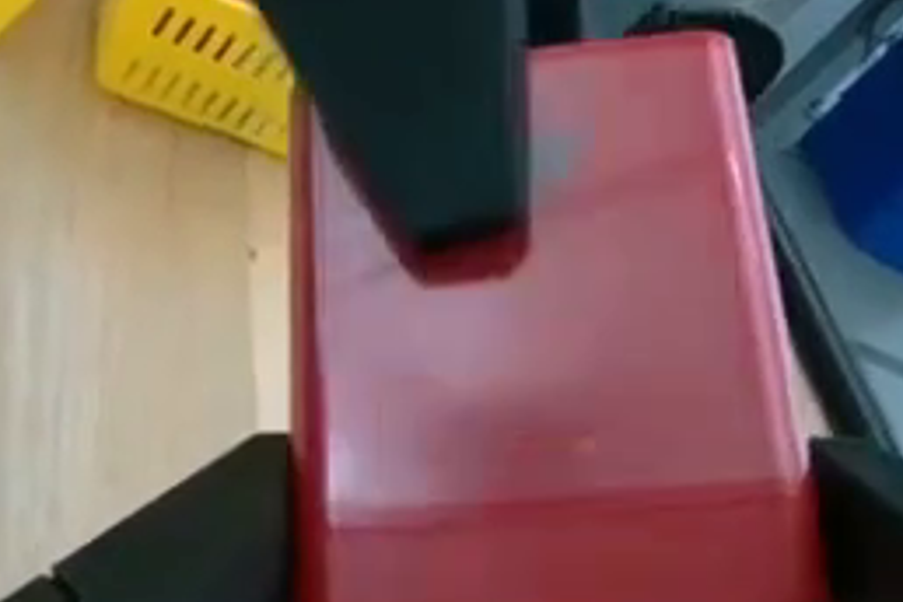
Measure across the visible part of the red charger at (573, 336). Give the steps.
Actual size ≈ 4.1 cm
Endpoints: (294, 350), (777, 327)
Size in pixels = √((777 - 294)² + (350 - 327)²) = 484 px
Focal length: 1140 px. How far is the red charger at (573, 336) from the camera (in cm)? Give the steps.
Depth = focal length × actual size / size in pixels = 1140 × 4.1 / 484 = 9.7 cm
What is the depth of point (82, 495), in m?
0.267
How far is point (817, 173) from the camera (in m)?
3.330
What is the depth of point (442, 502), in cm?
9.2
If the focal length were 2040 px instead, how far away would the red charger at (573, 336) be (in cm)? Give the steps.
Depth = focal length × actual size / size in pixels = 2040 × 4.1 / 484 = 17.3 cm
